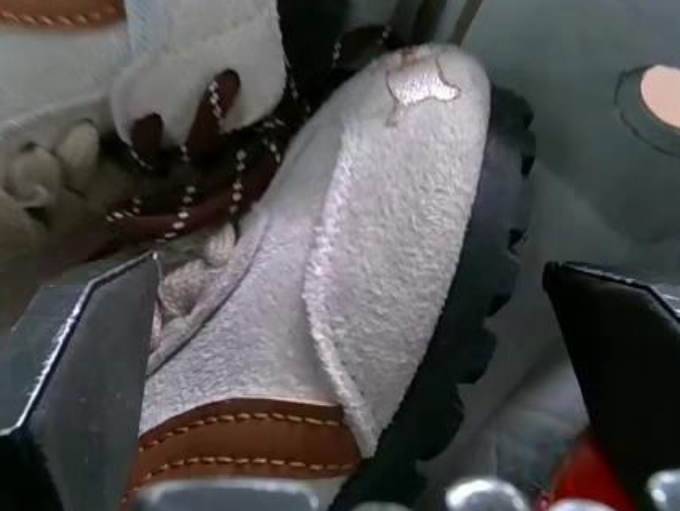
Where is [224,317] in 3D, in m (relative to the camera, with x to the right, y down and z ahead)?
(-0.020, 0.011, 0.107)

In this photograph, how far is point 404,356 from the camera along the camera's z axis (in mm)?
99

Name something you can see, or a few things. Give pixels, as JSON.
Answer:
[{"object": "shoes", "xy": [352, 245]}]

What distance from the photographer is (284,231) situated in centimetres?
11.1

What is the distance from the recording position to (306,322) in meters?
0.10

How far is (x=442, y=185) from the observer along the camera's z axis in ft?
0.35

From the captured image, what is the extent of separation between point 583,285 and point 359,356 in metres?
0.04

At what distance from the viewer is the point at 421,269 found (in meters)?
0.10

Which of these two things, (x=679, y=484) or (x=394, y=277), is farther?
(x=394, y=277)

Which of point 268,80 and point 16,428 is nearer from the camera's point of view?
point 16,428

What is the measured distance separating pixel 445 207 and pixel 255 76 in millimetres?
51

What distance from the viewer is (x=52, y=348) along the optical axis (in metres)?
0.07

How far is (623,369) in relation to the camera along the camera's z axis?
83 mm

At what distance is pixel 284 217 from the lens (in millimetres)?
113

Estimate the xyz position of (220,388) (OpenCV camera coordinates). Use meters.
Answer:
(-0.020, 0.022, 0.101)

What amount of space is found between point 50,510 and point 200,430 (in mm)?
39
